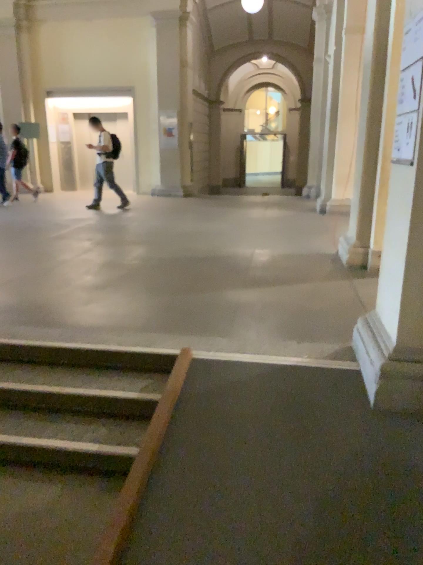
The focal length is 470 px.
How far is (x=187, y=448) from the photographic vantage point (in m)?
2.13

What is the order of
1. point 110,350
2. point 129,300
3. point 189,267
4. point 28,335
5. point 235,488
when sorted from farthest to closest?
1. point 189,267
2. point 129,300
3. point 28,335
4. point 110,350
5. point 235,488

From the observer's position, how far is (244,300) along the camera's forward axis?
3895 millimetres

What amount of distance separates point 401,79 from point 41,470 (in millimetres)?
2723

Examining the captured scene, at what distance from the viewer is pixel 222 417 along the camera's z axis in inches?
91.7

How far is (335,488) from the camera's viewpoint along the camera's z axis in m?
1.89

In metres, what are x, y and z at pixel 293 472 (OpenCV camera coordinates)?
(0.34, 0.82, 1.97)

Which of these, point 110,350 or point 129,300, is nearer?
point 110,350

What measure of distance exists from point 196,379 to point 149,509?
0.91 meters

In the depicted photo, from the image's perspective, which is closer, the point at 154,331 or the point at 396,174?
the point at 396,174

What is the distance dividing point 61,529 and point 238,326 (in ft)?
5.59

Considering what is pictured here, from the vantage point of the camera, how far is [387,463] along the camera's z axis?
6.60ft

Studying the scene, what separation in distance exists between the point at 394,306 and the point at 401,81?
114cm

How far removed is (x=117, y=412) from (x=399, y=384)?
1548mm

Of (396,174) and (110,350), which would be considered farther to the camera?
(110,350)

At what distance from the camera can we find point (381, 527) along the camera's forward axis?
1706mm

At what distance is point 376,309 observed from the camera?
267 cm

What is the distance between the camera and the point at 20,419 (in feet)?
8.87

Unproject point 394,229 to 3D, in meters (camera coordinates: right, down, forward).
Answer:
(0.97, -0.25, 2.48)

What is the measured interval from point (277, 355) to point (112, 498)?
4.06 ft

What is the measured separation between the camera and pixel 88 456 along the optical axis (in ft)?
8.21

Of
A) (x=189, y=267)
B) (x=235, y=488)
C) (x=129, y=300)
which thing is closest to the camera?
(x=235, y=488)

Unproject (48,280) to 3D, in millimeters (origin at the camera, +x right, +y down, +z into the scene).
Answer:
(-1526, 38, 4438)
